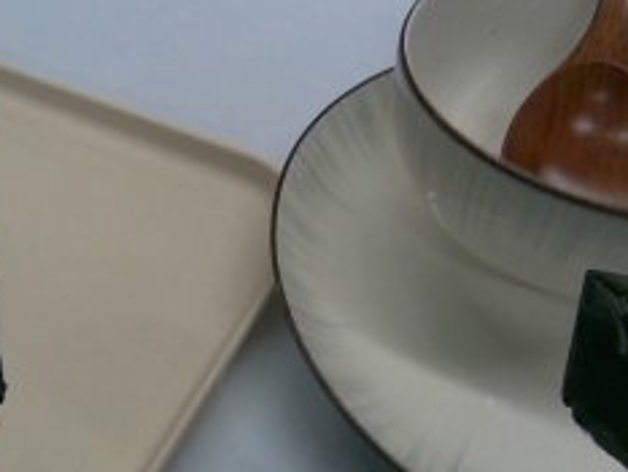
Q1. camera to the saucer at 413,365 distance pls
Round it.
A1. Roughly 18 centimeters from the viewpoint.

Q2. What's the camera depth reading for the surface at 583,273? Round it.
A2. I'd say 15 centimeters.

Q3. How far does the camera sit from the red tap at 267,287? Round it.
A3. I don't see the red tap anywhere in the frame.

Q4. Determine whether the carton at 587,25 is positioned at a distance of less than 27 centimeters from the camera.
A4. This photo doesn't show any carton.

